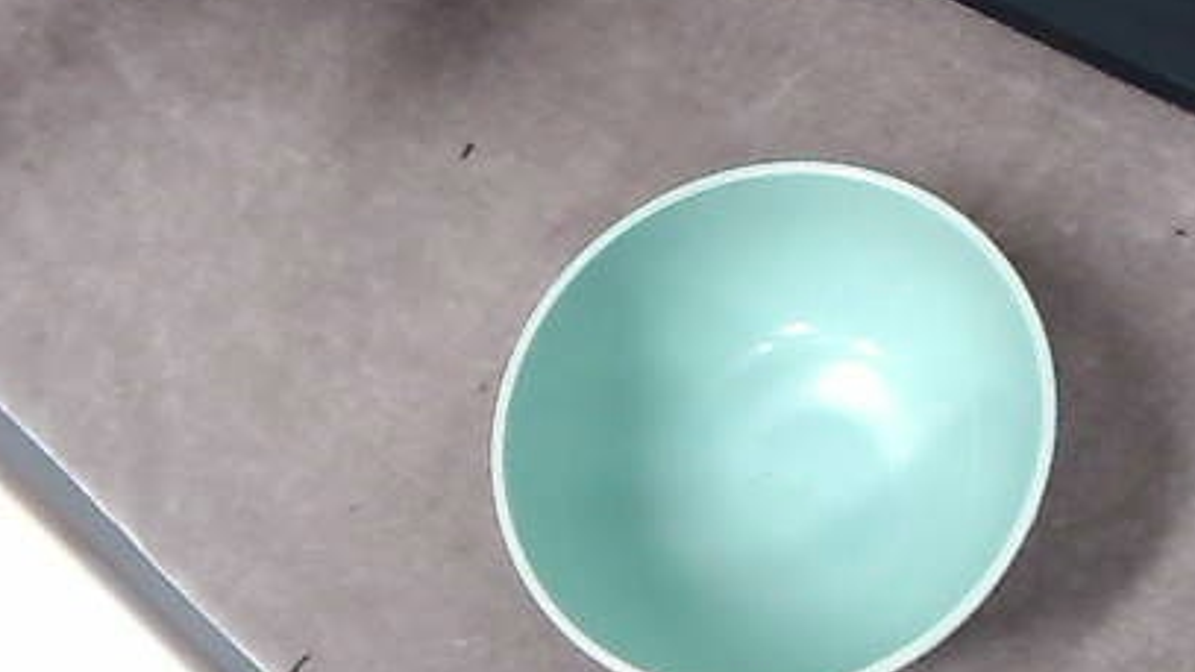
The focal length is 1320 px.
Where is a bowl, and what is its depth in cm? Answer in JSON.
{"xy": [776, 432], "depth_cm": 33.0}
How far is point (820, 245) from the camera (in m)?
0.308
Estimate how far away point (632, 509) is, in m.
0.324
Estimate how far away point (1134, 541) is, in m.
0.298
